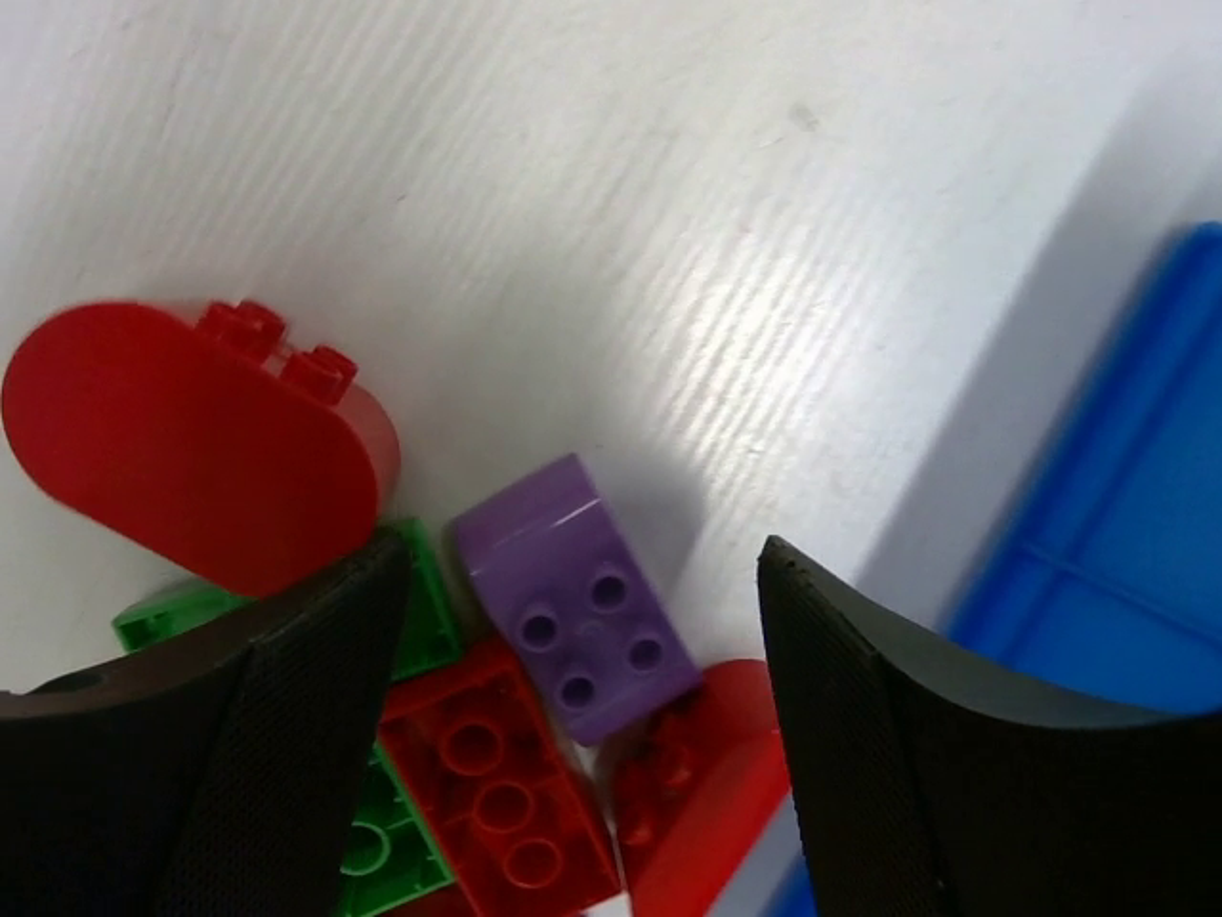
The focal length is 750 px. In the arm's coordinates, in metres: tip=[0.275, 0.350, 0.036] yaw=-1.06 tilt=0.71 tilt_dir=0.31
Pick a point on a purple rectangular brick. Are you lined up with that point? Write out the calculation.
Purple rectangular brick: at (562, 587)
Going straight down, the gripper lands at: (578, 548)
Gap right in the image ~ -0.004 m
Gap up in the image ~ -0.008 m
Image right, in the arm's axes = (cos(yaw), sin(yaw)) = (cos(-1.06), sin(-1.06)) = (0.489, -0.872)
Image up, in the arm's axes = (-sin(yaw), cos(yaw)) = (0.872, 0.489)
Move = gap right * image right + gap up * image up = -0.004 * (0.489, -0.872) + (-0.008) * (0.872, 0.489) = (-0.009, 0.000) m
New position = tip + move = (0.275, 0.350) + (-0.009, 0.000) = (0.266, 0.350) m
Distance to move = sqrt((-0.009)**2 + 0.000**2) = 0.009 m
Lined up (within 0.02 m)? 0.009 < 0.02, so yes
